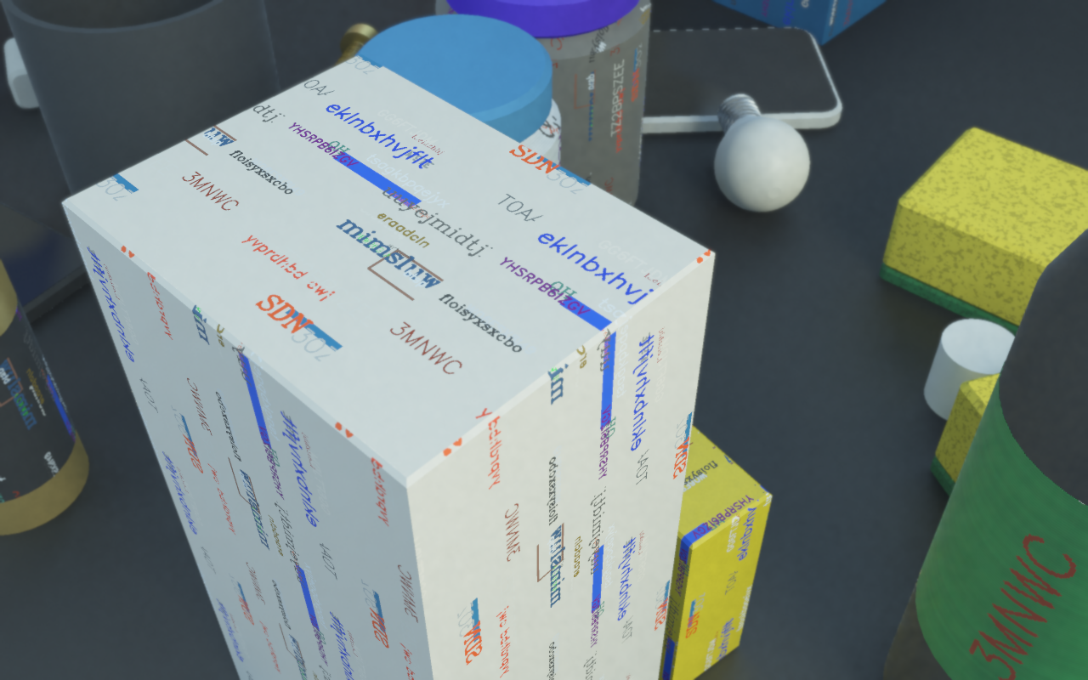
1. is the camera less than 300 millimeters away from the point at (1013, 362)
Yes
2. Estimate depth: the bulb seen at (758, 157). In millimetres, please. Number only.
433
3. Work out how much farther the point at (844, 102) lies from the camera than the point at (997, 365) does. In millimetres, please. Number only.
152
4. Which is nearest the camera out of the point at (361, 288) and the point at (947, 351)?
point at (361, 288)
